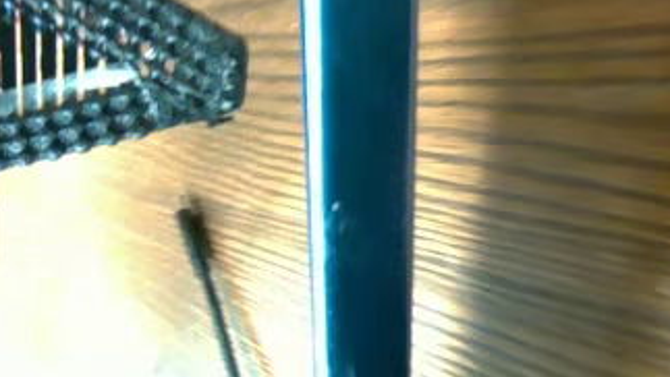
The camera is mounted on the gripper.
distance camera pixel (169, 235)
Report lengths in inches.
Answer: 11.6 in
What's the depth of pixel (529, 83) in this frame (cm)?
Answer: 13.1 cm
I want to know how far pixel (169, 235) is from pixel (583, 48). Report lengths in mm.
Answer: 214 mm
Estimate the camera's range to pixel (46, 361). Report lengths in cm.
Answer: 55.5 cm
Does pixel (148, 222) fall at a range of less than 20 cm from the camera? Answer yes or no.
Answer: no
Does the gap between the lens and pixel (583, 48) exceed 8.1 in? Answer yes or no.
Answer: no
